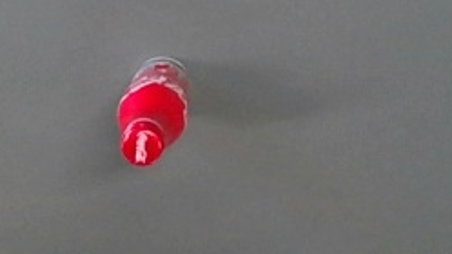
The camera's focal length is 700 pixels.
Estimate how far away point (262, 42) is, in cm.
62.1
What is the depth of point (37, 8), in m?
0.610
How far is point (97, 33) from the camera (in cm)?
61.6
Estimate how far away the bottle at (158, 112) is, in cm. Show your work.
True size ≈ 5.2 cm
Edge pixels: (118, 112), (186, 112)
Apparent size = 186 − 118 = 68 px
Distance = focal length × true size ÷ apparent size = 700 × 5.2 ÷ 68 = 53.5 cm
